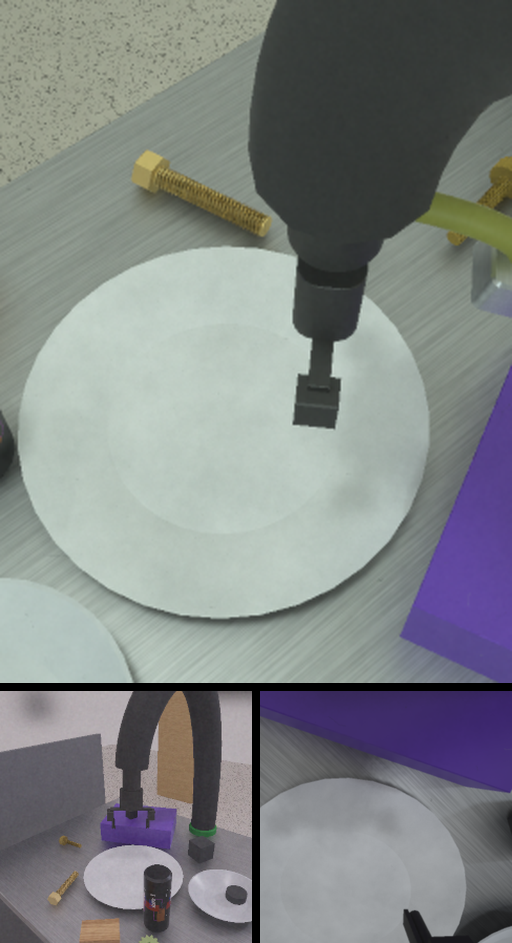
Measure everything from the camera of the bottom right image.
[INFO] camera depth of the plate @ column 344, row 882 (m): 0.222
[INFO] camera depth of point column 296, row 919 (m): 0.224
[INFO] camera depth of point column 320, row 801 (m): 0.192
[INFO] camera depth of point column 301, row 843 (m): 0.206
[INFO] camera depth of point column 371, row 797 (m): 0.196
[INFO] camera depth of point column 459, row 730 (m): 0.145
